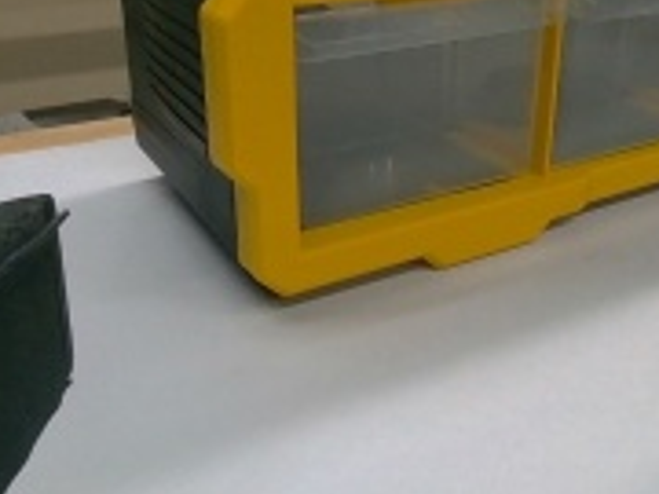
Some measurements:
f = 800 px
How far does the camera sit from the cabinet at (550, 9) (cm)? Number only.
29.2
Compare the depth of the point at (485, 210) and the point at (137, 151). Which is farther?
point at (137, 151)
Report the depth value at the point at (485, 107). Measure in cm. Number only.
31.0
